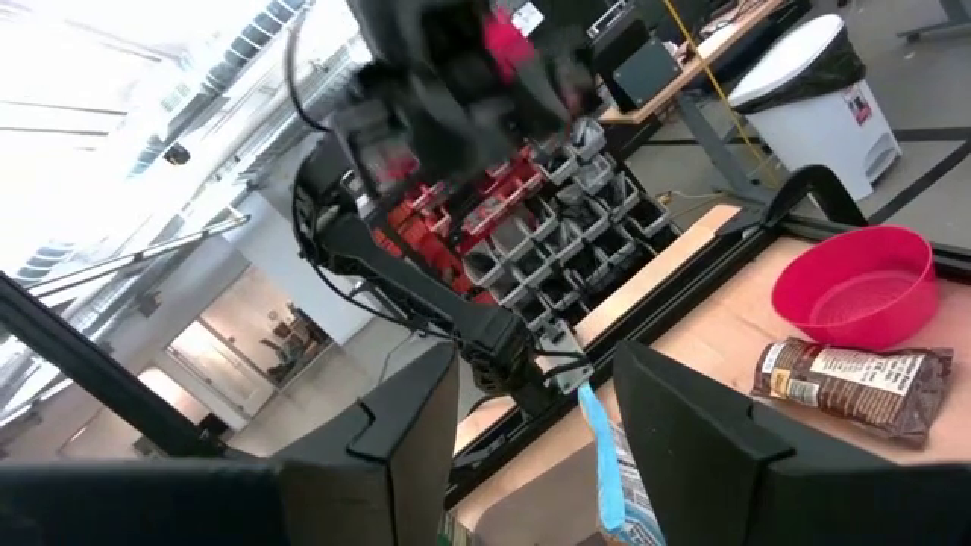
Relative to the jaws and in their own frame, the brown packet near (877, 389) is 26.9 cm to the right, 14.2 cm down and 20.2 cm forward.
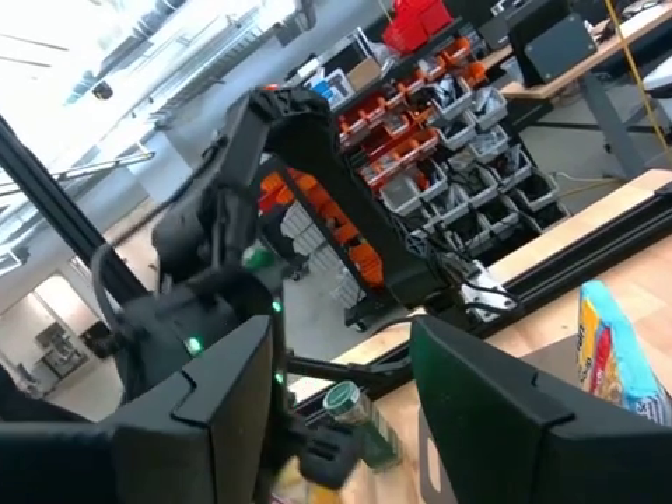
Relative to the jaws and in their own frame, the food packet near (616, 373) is 19.7 cm to the right, 11.8 cm down and 15.0 cm forward.
